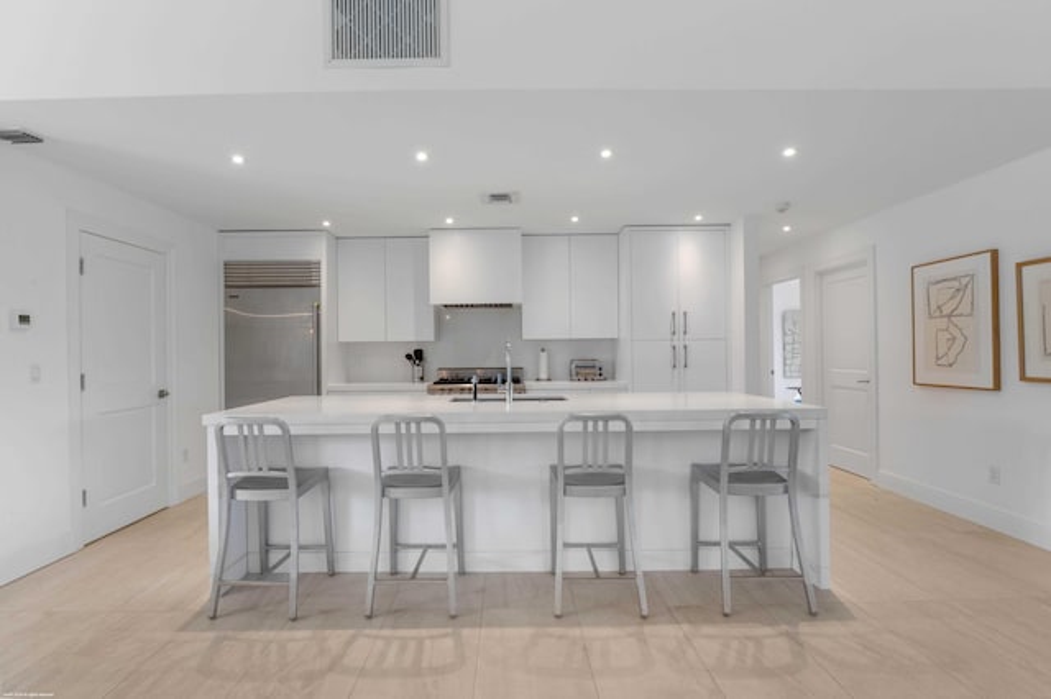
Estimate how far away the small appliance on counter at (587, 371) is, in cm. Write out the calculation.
Opposite edges: (569, 370), (604, 370)
True span ≈ 35.5 cm
Span in the image = 604 − 569 = 35 px
Focal length ≈ 580 px
Distance = focal length × true span ÷ span in the image = 580 × 35.5 ÷ 35 = 588.3 cm
